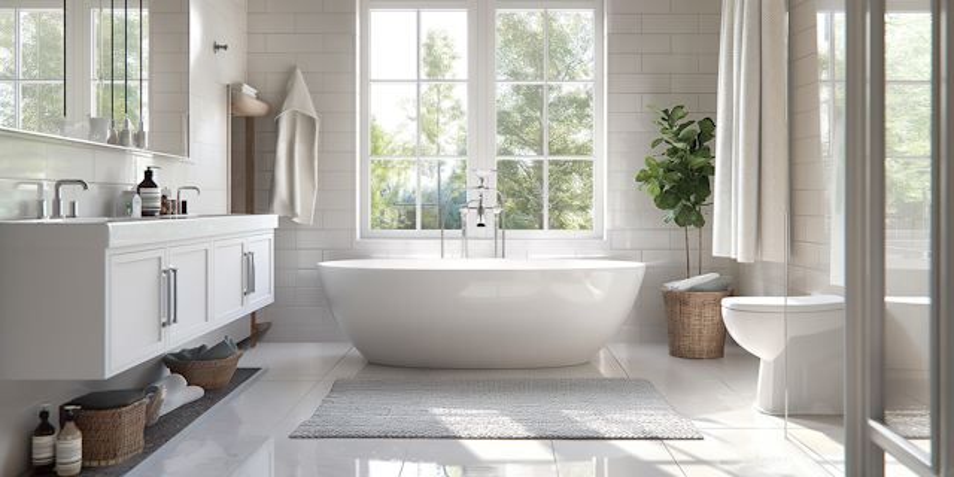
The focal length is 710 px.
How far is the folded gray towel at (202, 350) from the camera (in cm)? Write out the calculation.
Opposite edges: (167, 358), (231, 338)
Actual span ≈ 33.6 cm
Apparent span = √((231 − 167)² + (358 − 338)²) = 67 px
Distance from the camera = focal length × actual span / apparent span = 710 × 33.6 / 67 = 356.1 cm
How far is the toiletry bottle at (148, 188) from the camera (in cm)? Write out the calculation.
Opposite edges: (147, 166), (156, 216)
Actual span ≈ 22.6 cm
Apparent span = √((156 − 147)² + (216 − 166)²) = 51 px
Distance from the camera = focal length × actual span / apparent span = 710 × 22.6 / 51 = 314.6 cm
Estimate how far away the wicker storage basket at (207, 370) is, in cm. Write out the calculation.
Opposite edges: (162, 361), (242, 355)
Actual span ≈ 38.7 cm
Apparent span = √((242 − 162)² + (361 − 355)²) = 80 px
Distance from the camera = focal length × actual span / apparent span = 710 × 38.7 / 80 = 343.5 cm
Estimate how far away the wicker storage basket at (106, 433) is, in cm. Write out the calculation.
Opposite edges: (67, 403), (145, 403)
Actual span ≈ 27.4 cm
Apparent span = 145 − 67 = 78 px
Distance from the camera = focal length × actual span / apparent span = 710 × 27.4 / 78 = 249.4 cm
